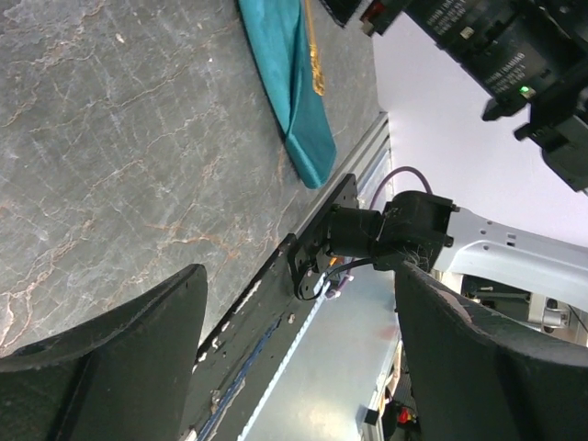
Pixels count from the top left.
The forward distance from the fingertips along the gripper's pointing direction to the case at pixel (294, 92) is 26.0 cm.
